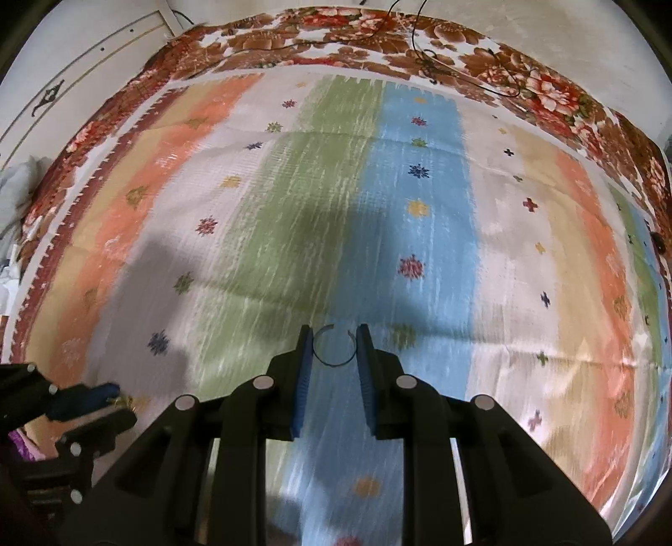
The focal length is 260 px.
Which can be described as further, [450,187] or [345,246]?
[450,187]

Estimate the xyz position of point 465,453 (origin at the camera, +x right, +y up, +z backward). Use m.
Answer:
(0.039, -0.054, -0.055)

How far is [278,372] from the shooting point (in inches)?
3.42

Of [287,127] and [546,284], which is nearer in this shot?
[546,284]

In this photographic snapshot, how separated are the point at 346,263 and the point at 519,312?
16.2cm

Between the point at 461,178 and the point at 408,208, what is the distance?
0.290ft

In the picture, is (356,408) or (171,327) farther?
(171,327)

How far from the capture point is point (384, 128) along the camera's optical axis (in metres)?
0.287

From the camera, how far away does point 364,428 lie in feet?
0.511

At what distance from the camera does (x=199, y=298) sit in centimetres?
19.5

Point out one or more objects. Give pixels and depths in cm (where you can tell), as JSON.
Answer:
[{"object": "striped mat", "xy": [336, 189], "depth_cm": 24.0}, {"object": "thin dark open hoop", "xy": [334, 345]}, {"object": "brown floral bedspread", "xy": [378, 38]}]

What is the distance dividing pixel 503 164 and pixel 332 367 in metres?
0.324

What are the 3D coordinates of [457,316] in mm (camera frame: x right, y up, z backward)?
(96, -35, -187)

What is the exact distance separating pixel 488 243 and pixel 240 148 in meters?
0.292

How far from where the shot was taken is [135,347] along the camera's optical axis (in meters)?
0.171

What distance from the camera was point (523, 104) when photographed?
372mm

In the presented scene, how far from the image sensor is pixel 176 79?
41.2 cm

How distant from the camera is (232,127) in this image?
0.294m
